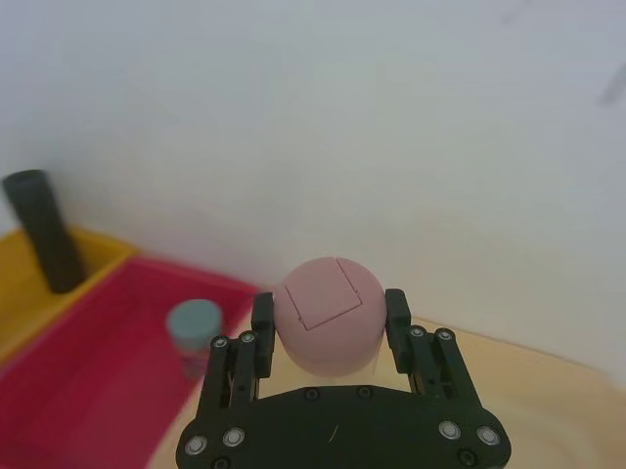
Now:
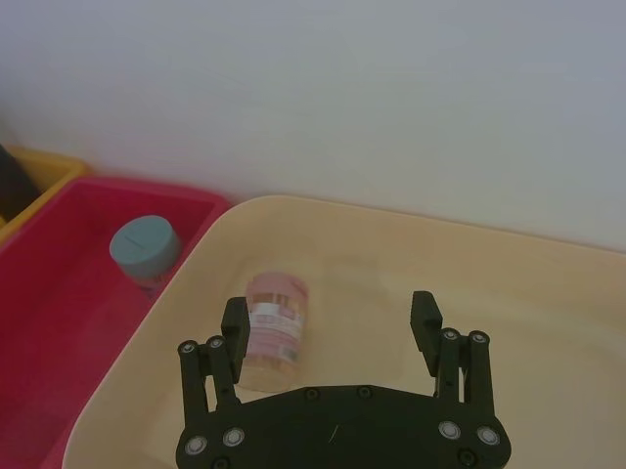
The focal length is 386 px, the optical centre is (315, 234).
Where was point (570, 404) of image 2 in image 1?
out of view
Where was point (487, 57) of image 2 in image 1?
[469, 220]
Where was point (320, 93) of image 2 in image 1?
[351, 224]
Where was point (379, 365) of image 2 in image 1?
hidden
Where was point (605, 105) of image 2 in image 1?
[543, 259]
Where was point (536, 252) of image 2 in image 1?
[501, 354]
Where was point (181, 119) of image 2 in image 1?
[233, 225]
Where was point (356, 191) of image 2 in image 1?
hidden
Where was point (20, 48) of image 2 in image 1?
[115, 159]
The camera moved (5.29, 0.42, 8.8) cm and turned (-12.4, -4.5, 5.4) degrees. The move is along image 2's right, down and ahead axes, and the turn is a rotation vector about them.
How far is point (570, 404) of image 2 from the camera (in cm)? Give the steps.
In image 1: out of view, so can't triangulate
Estimated depth: about 26.4 cm
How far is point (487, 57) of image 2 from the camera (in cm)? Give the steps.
In image 1: (469, 220)
Lens distortion: small
Corrected for the turn = (469, 220) rotated by (12.4, 4.5, -5.4) degrees = (506, 115)
Parallax in y = 115 - 57 = 58 px
Pixels from centre = 115 - 234 = -119 px
Depth = (focal length * move down - pixels from centre * move ahead) / parallax = (386 * 0.42 - (-119) * 8.8) / 58 = (162.12 - (-1047.2)) / 58 = 1209.32 / 58 = 20.9 cm
